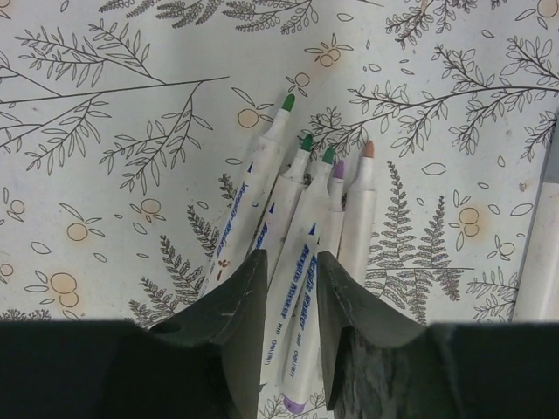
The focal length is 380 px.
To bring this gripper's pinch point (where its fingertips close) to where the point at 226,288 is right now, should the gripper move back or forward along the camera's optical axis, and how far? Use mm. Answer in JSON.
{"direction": "back", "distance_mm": 47}

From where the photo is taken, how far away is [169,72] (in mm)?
157

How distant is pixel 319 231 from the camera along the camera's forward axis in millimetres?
155

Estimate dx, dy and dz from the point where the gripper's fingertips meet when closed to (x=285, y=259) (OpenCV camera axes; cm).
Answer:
(-0.3, 0.1, 0.8)

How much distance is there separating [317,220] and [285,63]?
0.218ft

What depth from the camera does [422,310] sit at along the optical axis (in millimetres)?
170

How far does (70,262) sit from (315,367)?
11.6 centimetres

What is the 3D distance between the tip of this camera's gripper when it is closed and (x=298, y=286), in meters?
0.016

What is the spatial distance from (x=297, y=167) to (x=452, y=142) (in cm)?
6.9

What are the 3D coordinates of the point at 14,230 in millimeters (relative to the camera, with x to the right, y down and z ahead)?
(-113, 9, 165)

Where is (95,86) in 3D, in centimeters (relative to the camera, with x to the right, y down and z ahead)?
(-7.5, -5.0, 15.8)

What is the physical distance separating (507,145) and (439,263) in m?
0.060

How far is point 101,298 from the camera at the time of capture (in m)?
0.169

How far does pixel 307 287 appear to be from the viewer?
15.9cm

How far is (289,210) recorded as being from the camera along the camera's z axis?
0.508 feet

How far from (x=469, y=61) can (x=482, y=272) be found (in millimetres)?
94

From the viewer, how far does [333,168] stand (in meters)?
0.161

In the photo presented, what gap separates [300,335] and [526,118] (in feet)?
0.448

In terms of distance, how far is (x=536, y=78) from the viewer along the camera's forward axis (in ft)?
0.518

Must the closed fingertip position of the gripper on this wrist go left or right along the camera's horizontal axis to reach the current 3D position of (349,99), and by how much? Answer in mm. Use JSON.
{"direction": "right", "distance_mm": 25}

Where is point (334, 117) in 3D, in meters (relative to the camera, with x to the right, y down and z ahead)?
(0.023, -0.039, 0.160)

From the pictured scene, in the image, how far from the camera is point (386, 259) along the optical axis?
0.167 metres
